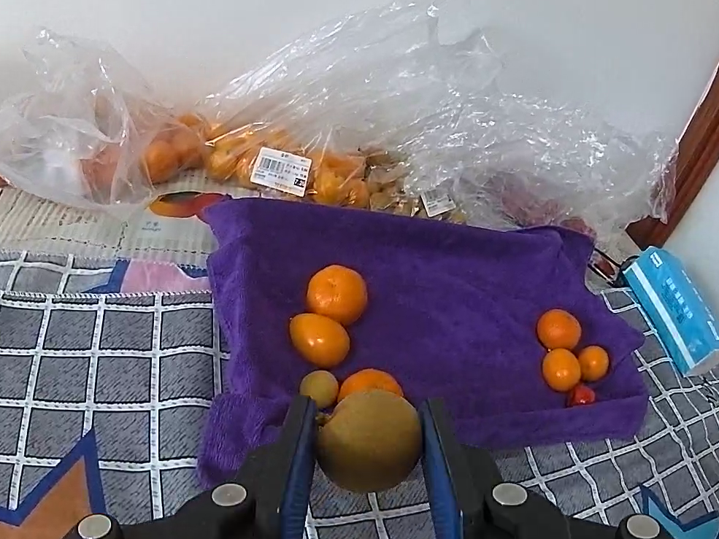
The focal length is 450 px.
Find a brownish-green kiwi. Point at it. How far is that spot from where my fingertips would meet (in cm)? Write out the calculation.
Where the fingertips would meet: at (365, 413), depth ≈ 13.1 cm
Brownish-green kiwi: at (372, 439), depth ≈ 10.3 cm
Forward = object depth − fingertip depth = 10.3 − 13.1 = -2.8 cm
Right of the fingertips ≈ 0.2 cm
Down from the fingertips ≈ -0.1 cm
Straight-line distance = √(forward² + right² + down²) = √((-2.8)² + 0.2² + (-0.1)²) = 2.8 cm
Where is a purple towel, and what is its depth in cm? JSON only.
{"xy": [457, 297], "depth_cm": 38.7}
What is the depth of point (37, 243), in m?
0.29
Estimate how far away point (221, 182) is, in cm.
42.0
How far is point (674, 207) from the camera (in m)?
0.64
